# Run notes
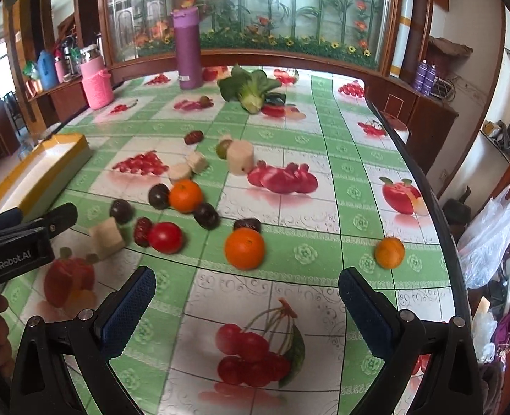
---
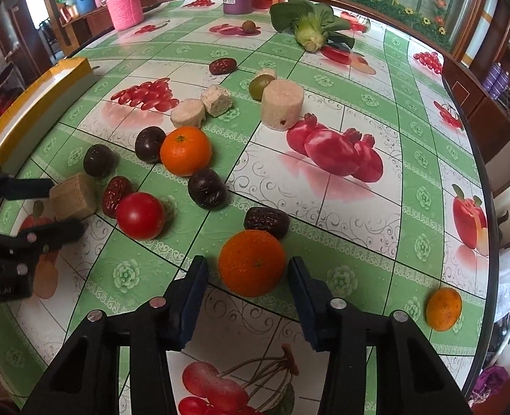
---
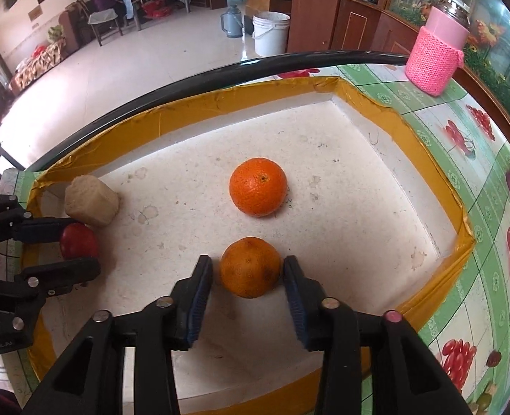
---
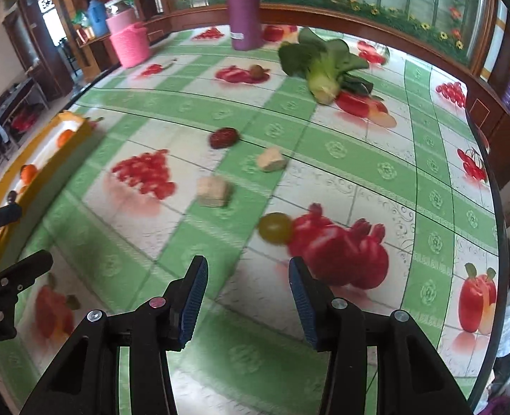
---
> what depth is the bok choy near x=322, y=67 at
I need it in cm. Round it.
22
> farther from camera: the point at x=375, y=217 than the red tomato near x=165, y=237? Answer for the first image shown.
Yes
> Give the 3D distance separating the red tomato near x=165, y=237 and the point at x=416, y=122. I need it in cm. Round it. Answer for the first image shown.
145
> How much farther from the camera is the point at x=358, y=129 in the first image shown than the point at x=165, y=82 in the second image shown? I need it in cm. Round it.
18
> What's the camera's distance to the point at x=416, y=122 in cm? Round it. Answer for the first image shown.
99
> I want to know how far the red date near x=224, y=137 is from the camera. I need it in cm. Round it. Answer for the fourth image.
20
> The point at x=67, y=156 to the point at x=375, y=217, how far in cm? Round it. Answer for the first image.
43
